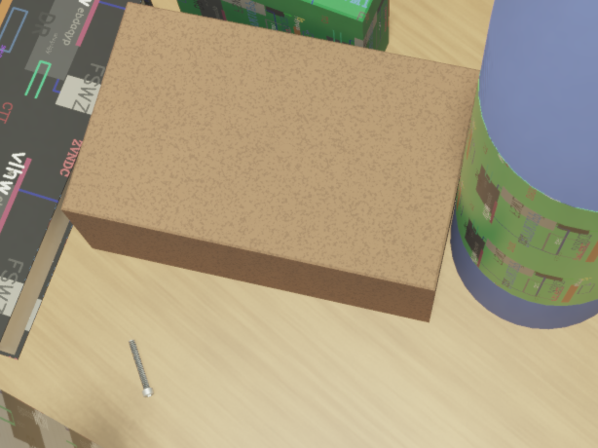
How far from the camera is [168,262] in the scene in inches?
19.30

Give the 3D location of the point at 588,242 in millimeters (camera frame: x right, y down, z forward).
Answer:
(90, 6, 363)

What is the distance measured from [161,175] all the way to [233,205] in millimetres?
31

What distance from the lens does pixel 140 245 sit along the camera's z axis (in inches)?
18.68

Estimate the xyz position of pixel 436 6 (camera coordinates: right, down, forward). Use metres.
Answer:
(0.062, -0.098, 0.525)

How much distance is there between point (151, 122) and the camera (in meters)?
0.458

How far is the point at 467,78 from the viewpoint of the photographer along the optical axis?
1.493 ft

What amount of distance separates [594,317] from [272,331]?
13.2cm

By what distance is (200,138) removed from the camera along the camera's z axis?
45.5 centimetres

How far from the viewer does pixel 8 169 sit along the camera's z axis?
1.588 ft

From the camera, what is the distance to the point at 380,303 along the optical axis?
0.469 metres

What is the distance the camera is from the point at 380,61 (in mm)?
460

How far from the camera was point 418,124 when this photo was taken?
0.451 metres

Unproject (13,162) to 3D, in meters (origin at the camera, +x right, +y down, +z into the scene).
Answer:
(-0.117, -0.025, 0.485)
